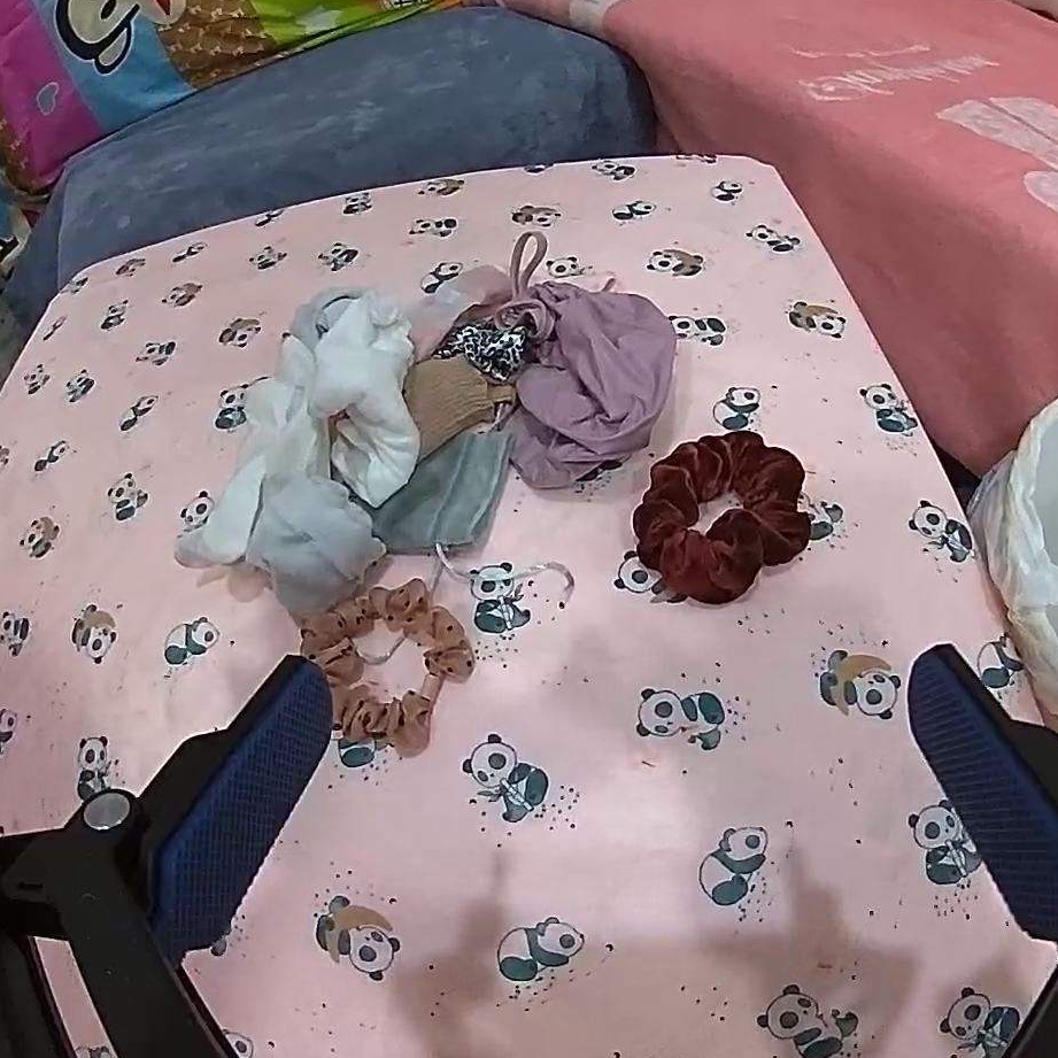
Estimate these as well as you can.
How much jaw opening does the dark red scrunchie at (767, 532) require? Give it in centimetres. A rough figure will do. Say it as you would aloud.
nine centimetres
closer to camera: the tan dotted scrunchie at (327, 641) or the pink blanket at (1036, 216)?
the tan dotted scrunchie
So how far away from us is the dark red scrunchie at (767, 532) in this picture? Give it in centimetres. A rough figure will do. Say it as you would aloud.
thirty centimetres
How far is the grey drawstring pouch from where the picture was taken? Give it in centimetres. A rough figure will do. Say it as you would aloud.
thirty-three centimetres
